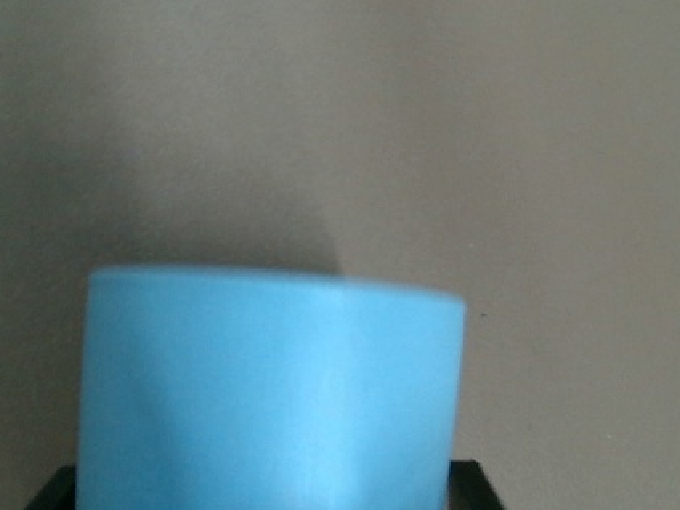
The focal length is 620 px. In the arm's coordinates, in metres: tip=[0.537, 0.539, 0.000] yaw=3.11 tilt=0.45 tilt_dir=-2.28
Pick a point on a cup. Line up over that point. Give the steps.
Cup: at (265, 435)
Spot straight below the gripper: (272, 480)
Gap right in the picture: about -0.015 m
Gap up in the picture: about 0.016 m
Picture right, in the arm's axes = (cos(yaw), sin(yaw)) = (cos(3.11), sin(3.11)) = (-1.000, 0.032)
Picture up, in the arm's axes = (-sin(yaw), cos(yaw)) = (-0.032, -1.000)
Move = gap right * picture right + gap up * picture up = -0.015 * (-1.000, 0.032) + 0.016 * (-0.032, -1.000) = (0.014, -0.016) m
New position = tip + move = (0.537, 0.539) + (0.014, -0.016) = (0.551, 0.523) m
Length of the move = sqrt(0.014^2 + (-0.016)^2) = 0.021 m
Lined up before the move (within 0.02 m)? 0.021 >= 0.02, so no
